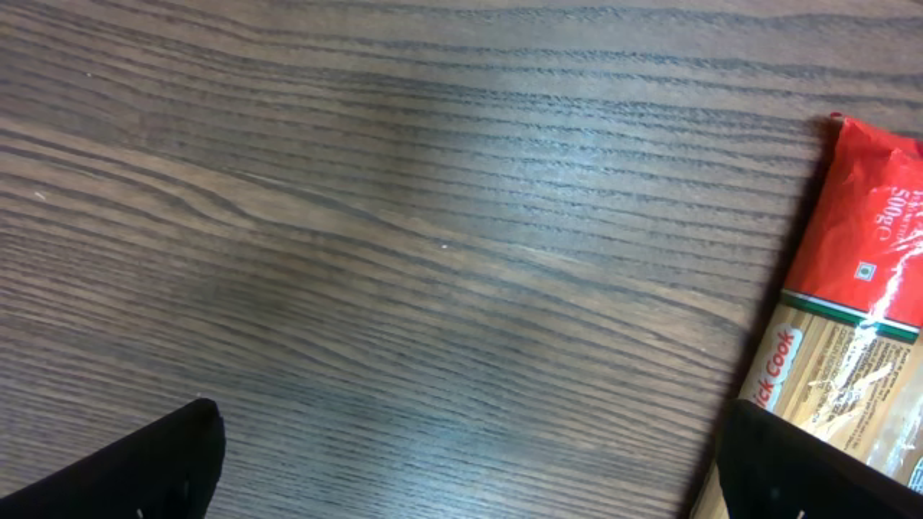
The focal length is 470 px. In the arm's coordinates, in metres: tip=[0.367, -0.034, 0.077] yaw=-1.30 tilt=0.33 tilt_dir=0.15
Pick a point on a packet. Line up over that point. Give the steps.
Packet: at (834, 376)
Where the gripper would land: (451, 321)
Offset right in the image ~ 0.128 m
Offset up in the image ~ -0.011 m
Image right, in the arm's axes = (cos(yaw), sin(yaw)) = (cos(-1.30), sin(-1.30)) = (0.267, -0.964)
Image up, in the arm's axes = (-sin(yaw), cos(yaw)) = (0.964, 0.267)
Move = offset right * image right + offset up * image up = 0.128 * (0.267, -0.964) + (-0.011) * (0.964, 0.267) = (0.024, -0.126) m
Target = tip + move = (0.367, -0.034) + (0.024, -0.126) = (0.391, -0.160) m
Distance to move = sqrt(0.024**2 + (-0.126)**2) = 0.128 m
Lined up already (within 0.02 m)? 0.128 >= 0.02, so no
